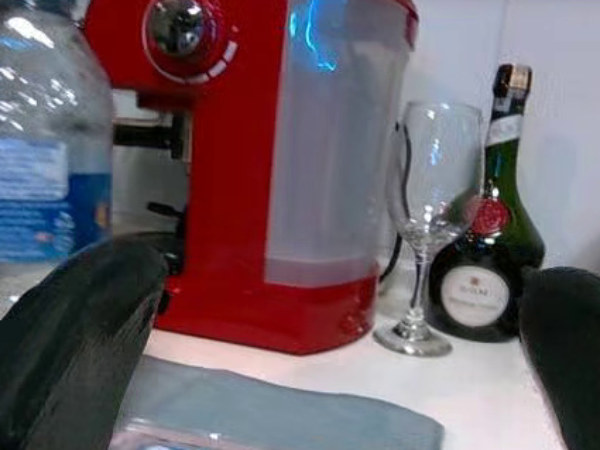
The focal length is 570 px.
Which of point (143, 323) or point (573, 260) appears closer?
point (143, 323)

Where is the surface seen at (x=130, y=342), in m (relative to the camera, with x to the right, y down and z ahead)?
(-0.026, 0.018, 0.088)

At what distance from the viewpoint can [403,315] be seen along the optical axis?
52.3 cm

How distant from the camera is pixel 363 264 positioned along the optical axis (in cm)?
46.4

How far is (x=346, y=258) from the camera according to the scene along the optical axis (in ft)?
1.457

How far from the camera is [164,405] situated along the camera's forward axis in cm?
31.9

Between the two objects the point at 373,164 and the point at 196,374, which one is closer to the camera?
the point at 196,374

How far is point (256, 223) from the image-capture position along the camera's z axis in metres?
0.425

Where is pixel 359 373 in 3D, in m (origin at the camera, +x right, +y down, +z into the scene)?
(0.043, 0.108, 0.417)

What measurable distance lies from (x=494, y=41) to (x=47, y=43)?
1.609ft

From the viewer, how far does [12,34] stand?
216 millimetres

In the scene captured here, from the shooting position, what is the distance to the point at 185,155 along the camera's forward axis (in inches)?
20.18

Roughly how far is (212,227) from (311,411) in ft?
0.537

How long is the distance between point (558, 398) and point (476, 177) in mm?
392

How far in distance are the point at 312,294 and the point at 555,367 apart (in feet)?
1.109

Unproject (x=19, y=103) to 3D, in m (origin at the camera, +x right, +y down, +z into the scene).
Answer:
(-0.104, -0.045, 0.209)

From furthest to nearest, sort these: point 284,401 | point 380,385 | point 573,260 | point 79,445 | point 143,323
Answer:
point 573,260 → point 380,385 → point 284,401 → point 143,323 → point 79,445

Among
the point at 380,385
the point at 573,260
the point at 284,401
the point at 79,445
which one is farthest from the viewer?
the point at 573,260

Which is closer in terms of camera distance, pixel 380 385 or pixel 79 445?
pixel 79 445

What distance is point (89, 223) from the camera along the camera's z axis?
0.228 m

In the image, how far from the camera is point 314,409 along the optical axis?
0.334 metres

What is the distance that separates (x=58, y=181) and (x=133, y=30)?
257 mm

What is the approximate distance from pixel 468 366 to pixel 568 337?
1.265 feet
